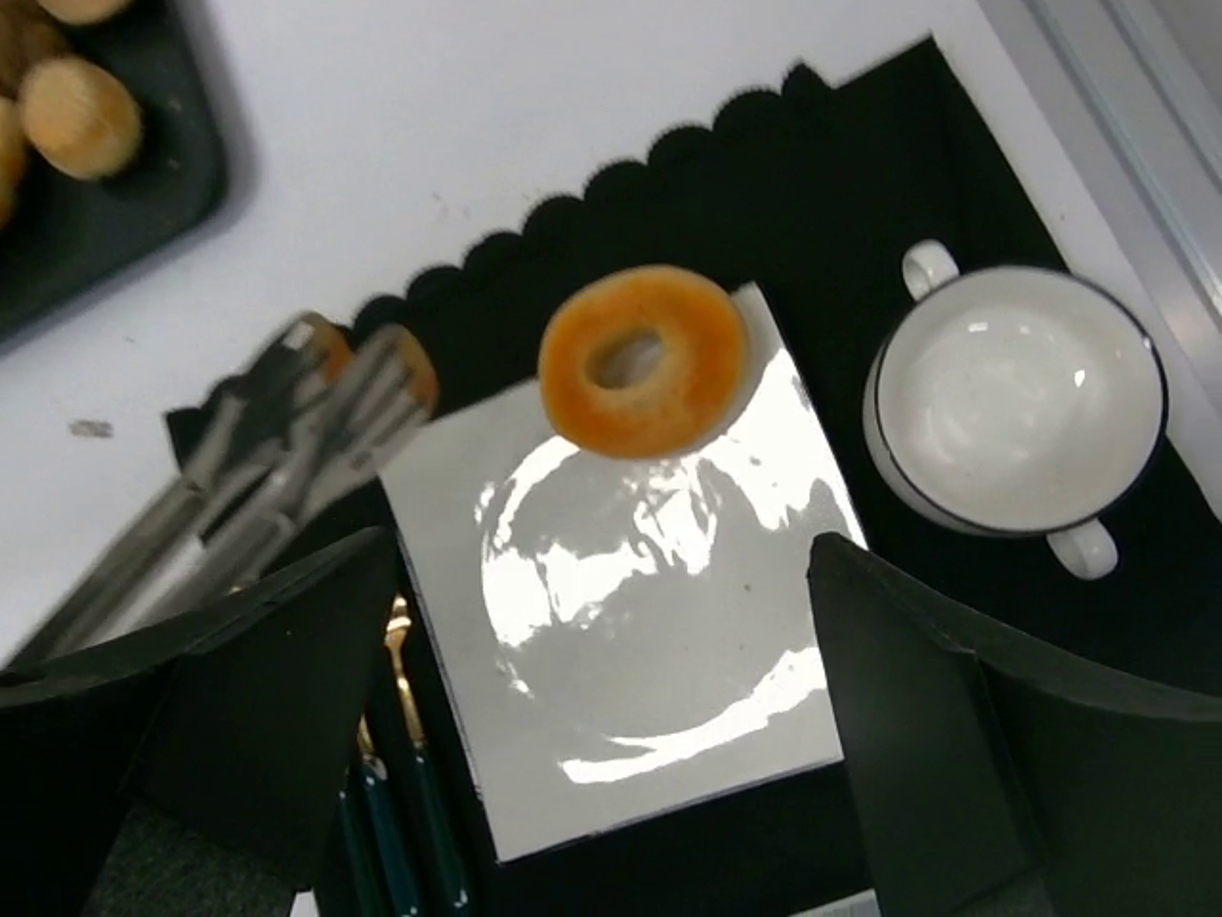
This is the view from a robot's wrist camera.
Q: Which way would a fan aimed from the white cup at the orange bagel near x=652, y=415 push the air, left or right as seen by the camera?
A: left
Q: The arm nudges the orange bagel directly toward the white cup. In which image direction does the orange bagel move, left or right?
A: right
